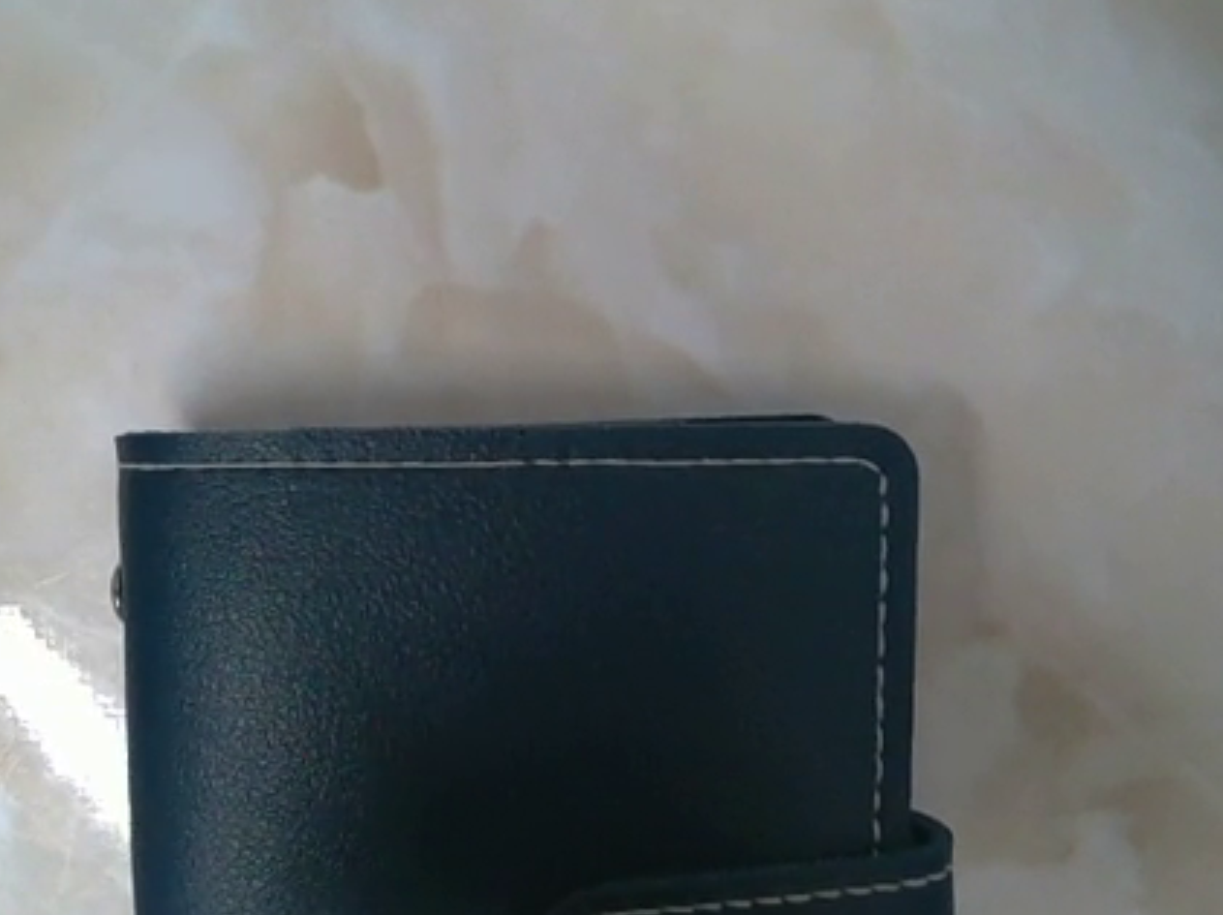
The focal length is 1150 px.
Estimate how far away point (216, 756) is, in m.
0.11
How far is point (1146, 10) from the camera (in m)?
0.11
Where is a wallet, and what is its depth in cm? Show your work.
Location: (538, 710)
Endpoints: (135, 843), (937, 822)
Size in pixels = √((937 - 135)² + (843 - 822)²) = 802 px
Actual size ≈ 7.7 cm
Depth = focal length × actual size / size in pixels = 1150 × 7.7 / 802 = 11.0 cm
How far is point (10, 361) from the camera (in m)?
0.12
